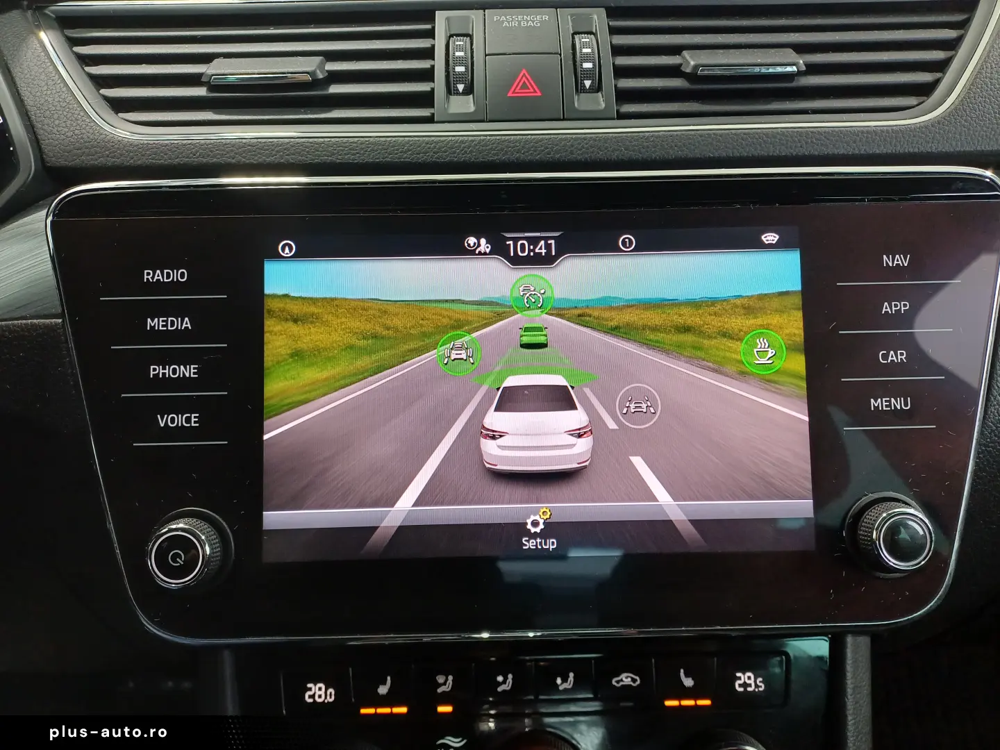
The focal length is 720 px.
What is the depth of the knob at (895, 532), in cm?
22.3
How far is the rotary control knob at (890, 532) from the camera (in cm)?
22.3
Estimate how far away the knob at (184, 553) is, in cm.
22.1
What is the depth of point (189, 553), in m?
0.215
